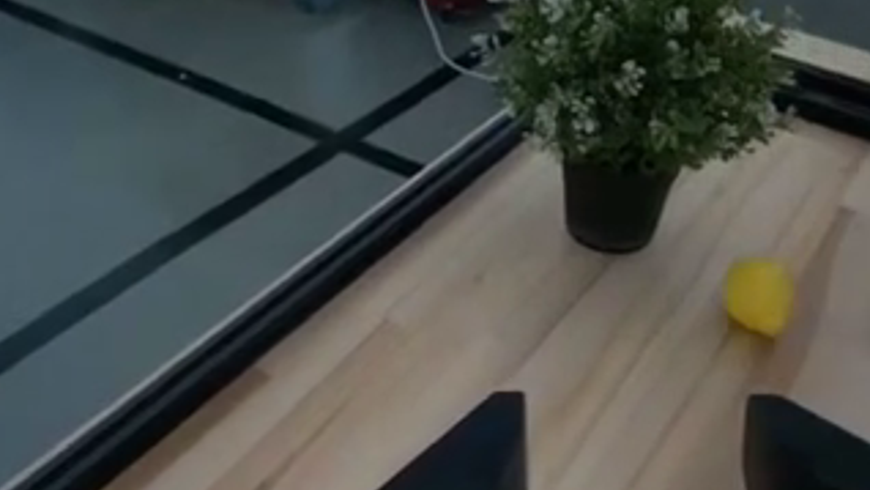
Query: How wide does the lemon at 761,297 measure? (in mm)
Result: 43 mm
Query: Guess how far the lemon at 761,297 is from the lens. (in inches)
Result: 22.0 in
